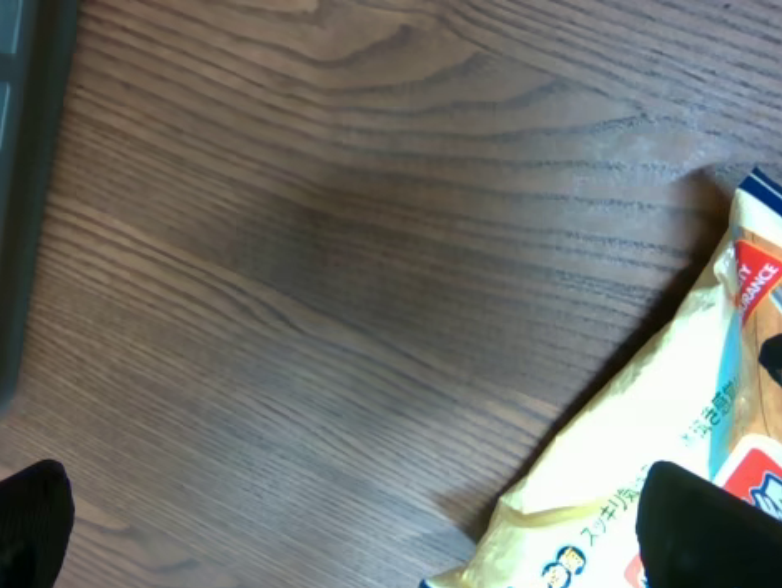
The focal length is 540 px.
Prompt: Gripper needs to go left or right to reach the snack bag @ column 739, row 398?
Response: right

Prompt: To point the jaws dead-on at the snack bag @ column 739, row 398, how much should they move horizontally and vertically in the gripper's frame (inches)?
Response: 5.3 to the right, 1.5 down

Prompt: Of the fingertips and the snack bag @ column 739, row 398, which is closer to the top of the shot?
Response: the snack bag @ column 739, row 398

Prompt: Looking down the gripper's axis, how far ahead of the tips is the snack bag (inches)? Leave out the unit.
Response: 3.1

